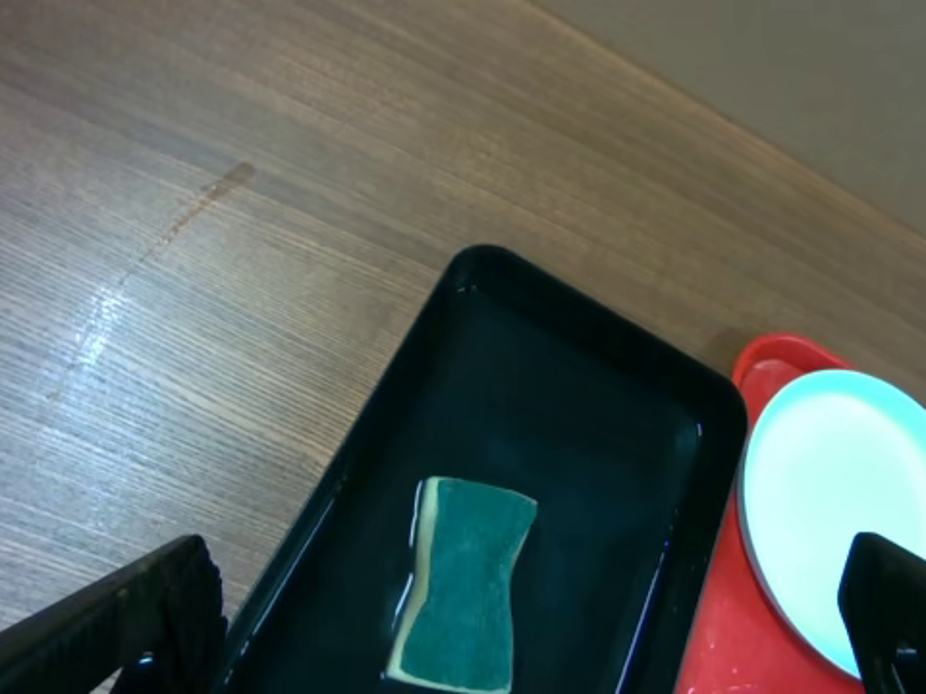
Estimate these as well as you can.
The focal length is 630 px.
Is the green sponge @ <450, 656> at a distance of less than 9 cm from the tips of the gripper fingers?
=> nope
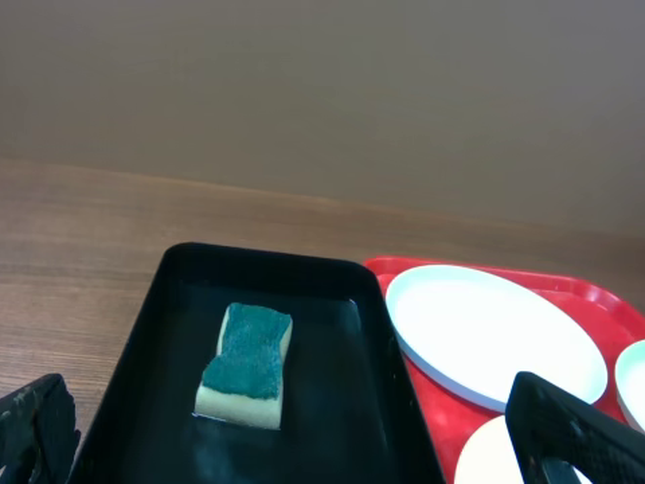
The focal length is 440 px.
Is the black tray @ <351, 437> at a distance of less than 10 cm from the tips of the gripper fingers?
=> nope
